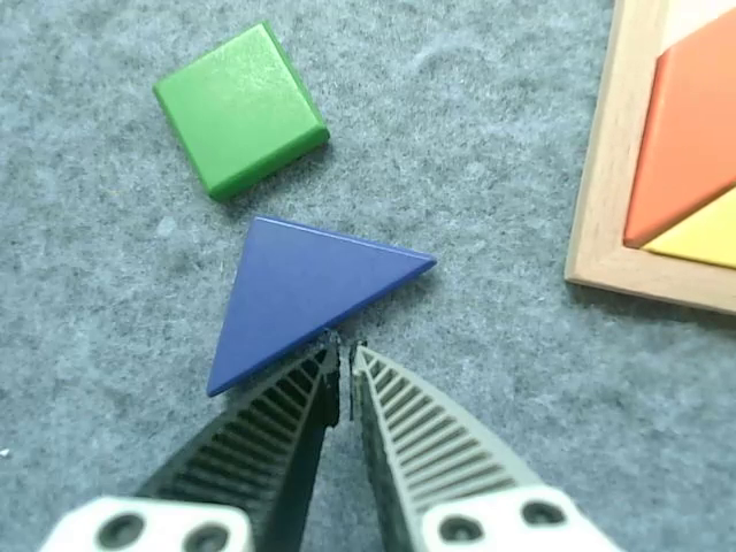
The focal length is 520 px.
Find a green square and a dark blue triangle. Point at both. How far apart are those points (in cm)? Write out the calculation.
Green square: pixel (243, 109), depth ≈ 13.4 cm
Dark blue triangle: pixel (305, 293), depth ≈ 12.7 cm
Difference in the image plane ≈ 5.0 cm
Depth difference = 13.4 − 12.7 = 0.7 cm
Distance = √(difference in the image plane² + depth difference²) = √(5.0² + 0.7²) = 5.0 cm
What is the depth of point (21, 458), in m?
0.139
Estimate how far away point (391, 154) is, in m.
0.139
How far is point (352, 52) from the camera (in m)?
0.142
